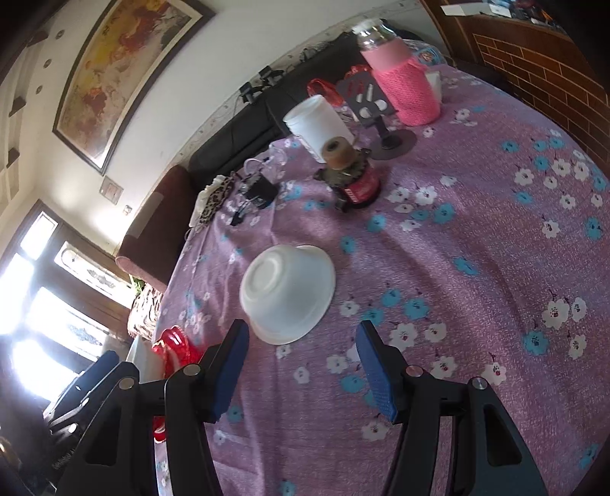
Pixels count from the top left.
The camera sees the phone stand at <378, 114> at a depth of 273 mm.
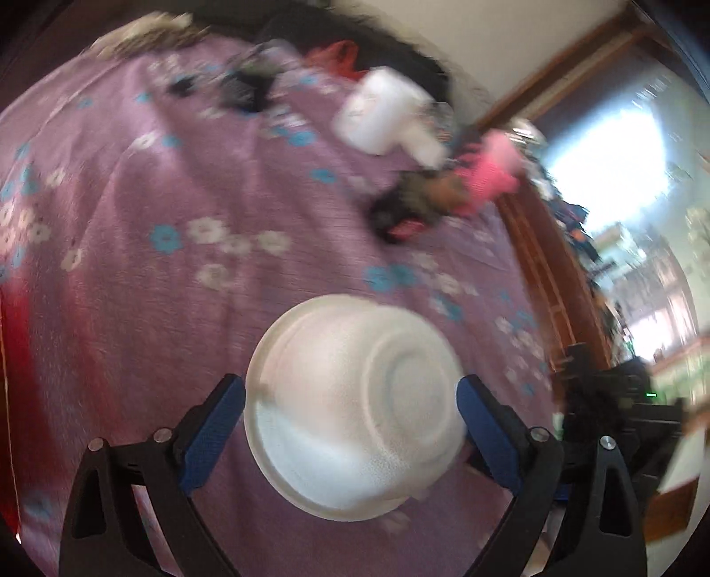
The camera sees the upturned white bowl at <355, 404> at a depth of 107 mm.
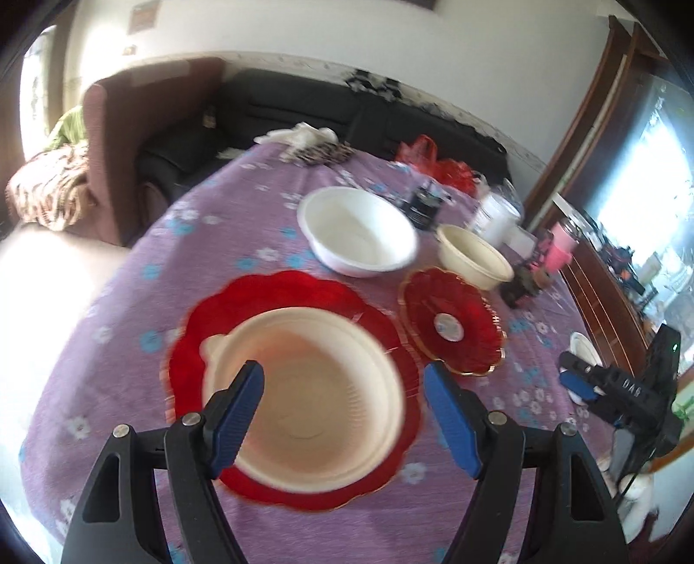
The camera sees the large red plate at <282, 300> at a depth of 237 mm.
